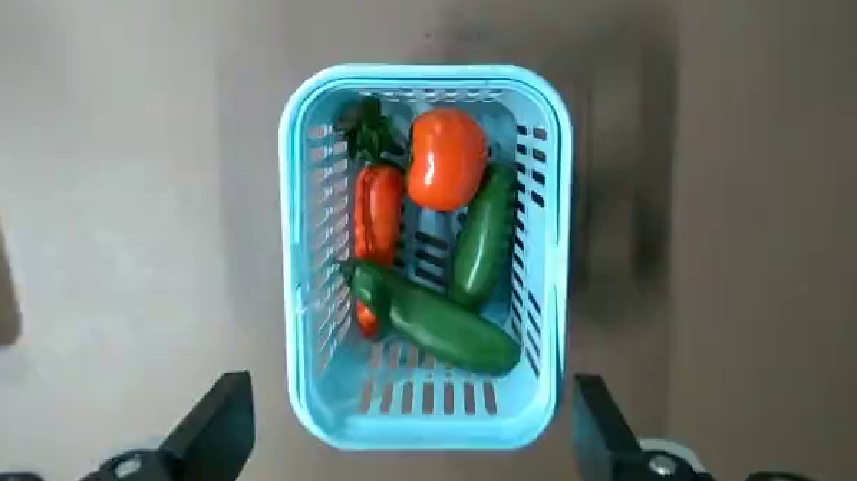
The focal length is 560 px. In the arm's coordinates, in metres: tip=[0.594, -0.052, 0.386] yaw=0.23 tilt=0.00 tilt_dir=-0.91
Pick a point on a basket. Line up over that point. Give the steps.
Basket: at (366, 395)
Spot straight below the gripper: (437, 206)
Gap right in the picture ≈ -0.058 m
Gap up in the picture ≈ -0.150 m
Picture right, in the arm's axes = (cos(yaw), sin(yaw)) = (cos(0.23), sin(0.23)) = (0.974, 0.228)
Picture up, in the arm's axes = (-sin(yaw), cos(yaw)) = (-0.228, 0.974)
Move = gap right × picture right + gap up × picture up = -0.058 × (0.974, 0.228) + (-0.150) × (-0.228, 0.974) = (-0.022, -0.159) m
Target = tip + move = (0.594, -0.052) + (-0.022, -0.159) = (0.572, -0.211) m
Distance to move = √((-0.022)² + (-0.159)²) = 0.161 m
Lined up already (within 0.02 m)? 0.161 ≥ 0.02, so no
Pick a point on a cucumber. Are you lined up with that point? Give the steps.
Cucumber: at (452, 333)
Spot straight below the gripper: (437, 206)
Gap right in the picture ≈ 0.013 m
Gap up in the picture ≈ -0.108 m
Picture right, in the arm's axes = (cos(yaw), sin(yaw)) = (cos(0.23), sin(0.23)) = (0.974, 0.228)
Picture up, in the arm's axes = (-sin(yaw), cos(yaw)) = (-0.228, 0.974)
Move = gap right × picture right + gap up × picture up = 0.013 × (0.974, 0.228) + (-0.108) × (-0.228, 0.974) = (0.037, -0.102) m
Target = tip + move = (0.594, -0.052) + (0.037, -0.102) = (0.631, -0.154) m
Distance to move = √(0.037² + (-0.102)²) = 0.109 m
Lined up (within 0.02 m)? 0.109 ≥ 0.02, so no
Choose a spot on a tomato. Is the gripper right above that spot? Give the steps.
Tomato: at (450, 139)
Spot straight below the gripper: (437, 206)
Gap right in the picture ≈ 0.011 m
Gap up in the picture ≈ 0.056 m
Picture right, in the arm's axes = (cos(yaw), sin(yaw)) = (cos(0.23), sin(0.23)) = (0.974, 0.228)
Picture up, in the arm's axes = (-sin(yaw), cos(yaw)) = (-0.228, 0.974)
Move = gap right × picture right + gap up × picture up = 0.011 × (0.974, 0.228) + 0.056 × (-0.228, 0.974) = (-0.002, 0.057) m
Target = tip + move = (0.594, -0.052) + (-0.002, 0.057) = (0.592, 0.005) m
Distance to move = √((-0.002)² + 0.057²) = 0.057 m
Lined up (within 0.02 m)? 0.057 ≥ 0.02, so no
